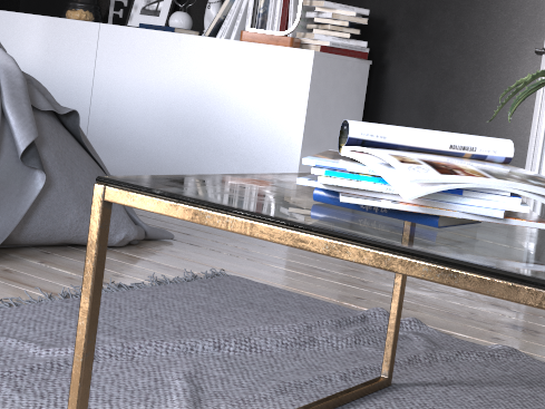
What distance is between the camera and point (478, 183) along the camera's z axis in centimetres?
142

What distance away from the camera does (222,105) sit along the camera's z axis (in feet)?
17.1

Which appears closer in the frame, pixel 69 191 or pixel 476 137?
pixel 476 137

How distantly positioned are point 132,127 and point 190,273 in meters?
2.13

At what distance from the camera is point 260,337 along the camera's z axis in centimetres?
276

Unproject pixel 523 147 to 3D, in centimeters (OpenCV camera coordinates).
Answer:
(127, -29, 493)

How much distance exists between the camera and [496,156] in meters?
1.69

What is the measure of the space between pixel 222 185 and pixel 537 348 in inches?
70.4

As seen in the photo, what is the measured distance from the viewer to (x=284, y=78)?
4975mm

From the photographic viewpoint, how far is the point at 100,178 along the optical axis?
5.24 ft

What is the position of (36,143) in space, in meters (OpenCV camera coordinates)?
(-0.85, -0.22, 3.69)

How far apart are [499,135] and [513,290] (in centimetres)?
393

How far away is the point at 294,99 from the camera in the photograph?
16.2 feet

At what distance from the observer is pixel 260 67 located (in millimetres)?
5064

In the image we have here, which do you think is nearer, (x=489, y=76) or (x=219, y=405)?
(x=219, y=405)

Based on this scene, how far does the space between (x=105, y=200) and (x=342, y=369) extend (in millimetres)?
1192

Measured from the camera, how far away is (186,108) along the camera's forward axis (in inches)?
211

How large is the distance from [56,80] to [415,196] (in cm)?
482

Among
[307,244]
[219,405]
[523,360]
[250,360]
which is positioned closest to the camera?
[307,244]

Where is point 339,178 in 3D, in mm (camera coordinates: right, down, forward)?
(100, -38, 1480)

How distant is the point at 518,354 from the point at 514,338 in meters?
0.27

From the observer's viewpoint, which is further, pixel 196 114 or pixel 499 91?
pixel 196 114

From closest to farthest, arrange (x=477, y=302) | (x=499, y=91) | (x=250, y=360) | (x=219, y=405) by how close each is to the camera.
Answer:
(x=219, y=405), (x=250, y=360), (x=477, y=302), (x=499, y=91)
